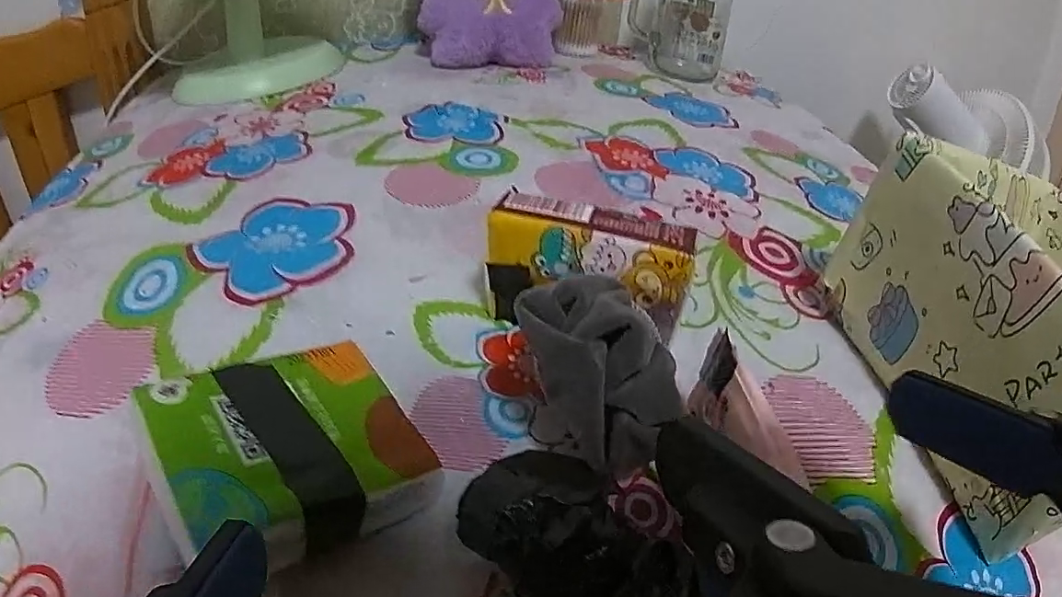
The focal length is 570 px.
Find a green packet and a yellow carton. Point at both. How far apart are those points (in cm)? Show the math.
Green packet: pixel (298, 446), depth ≈ 13.5 cm
Yellow carton: pixel (544, 238), depth ≈ 19.0 cm
Gap in the image plane ≈ 9.2 cm
Depth gap = 19.0 - 13.5 = 5.5 cm
Distance = √(gap in the image plane² + depth gap²) = √(9.2² + 5.5²) = 10.7 cm
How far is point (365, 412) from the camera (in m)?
0.152
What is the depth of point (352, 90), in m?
0.428
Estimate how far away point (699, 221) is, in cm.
29.2
